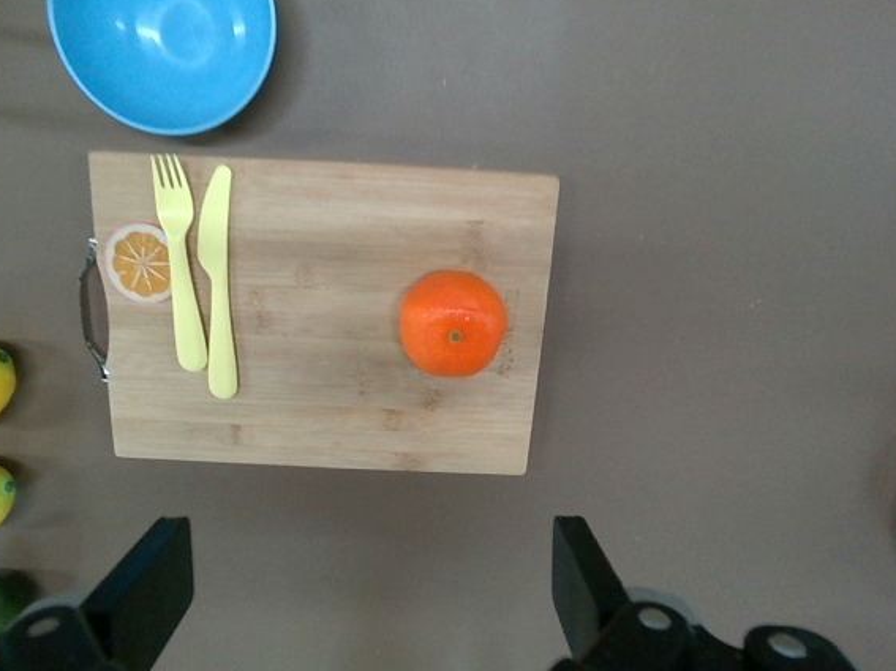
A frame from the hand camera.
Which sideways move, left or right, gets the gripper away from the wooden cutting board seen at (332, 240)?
Right

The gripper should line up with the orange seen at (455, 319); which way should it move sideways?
Right

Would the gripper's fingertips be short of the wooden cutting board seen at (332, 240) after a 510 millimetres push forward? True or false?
False

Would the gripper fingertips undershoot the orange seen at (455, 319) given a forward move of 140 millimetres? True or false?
True

